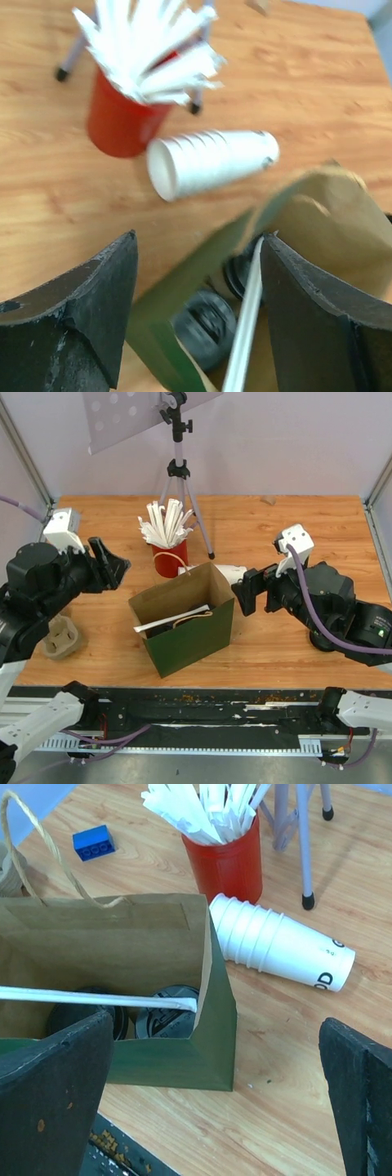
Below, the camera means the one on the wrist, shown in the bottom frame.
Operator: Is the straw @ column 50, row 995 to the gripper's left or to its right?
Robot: Left.
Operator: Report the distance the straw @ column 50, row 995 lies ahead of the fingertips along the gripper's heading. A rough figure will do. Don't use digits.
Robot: Ten centimetres.
